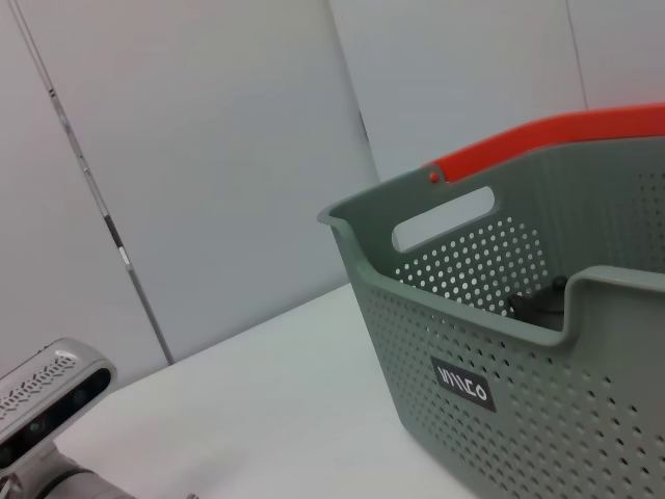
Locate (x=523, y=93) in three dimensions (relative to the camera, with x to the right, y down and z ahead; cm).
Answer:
(18.2, -15.6, 62.5)

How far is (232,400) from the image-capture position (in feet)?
2.245

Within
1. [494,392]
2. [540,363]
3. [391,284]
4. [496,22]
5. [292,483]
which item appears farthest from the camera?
[496,22]

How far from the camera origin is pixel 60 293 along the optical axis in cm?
80.1

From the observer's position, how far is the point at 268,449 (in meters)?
0.571

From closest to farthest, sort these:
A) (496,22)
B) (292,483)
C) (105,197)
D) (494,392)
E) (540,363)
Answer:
(540,363), (494,392), (292,483), (496,22), (105,197)

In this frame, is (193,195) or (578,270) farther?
(193,195)

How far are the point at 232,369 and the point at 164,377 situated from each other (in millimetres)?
106

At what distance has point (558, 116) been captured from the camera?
0.555m

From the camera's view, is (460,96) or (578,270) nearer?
(578,270)

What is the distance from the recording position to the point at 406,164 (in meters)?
0.850

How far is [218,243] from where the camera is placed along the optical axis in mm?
862

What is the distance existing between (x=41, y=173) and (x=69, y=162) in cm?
3.4

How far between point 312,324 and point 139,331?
23.3 centimetres

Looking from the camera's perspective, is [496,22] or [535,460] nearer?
[535,460]

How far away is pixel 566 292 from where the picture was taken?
25.2cm

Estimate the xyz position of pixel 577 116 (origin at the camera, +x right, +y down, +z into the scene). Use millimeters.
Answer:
(203, -115, 540)

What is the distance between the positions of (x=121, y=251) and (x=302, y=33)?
376 mm

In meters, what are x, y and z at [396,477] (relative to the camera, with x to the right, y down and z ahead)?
(0.043, 0.171, 0.477)

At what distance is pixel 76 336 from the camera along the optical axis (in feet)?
2.679

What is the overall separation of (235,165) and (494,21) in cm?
38.7

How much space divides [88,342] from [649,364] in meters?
0.737

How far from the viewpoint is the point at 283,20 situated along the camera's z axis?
2.756 ft
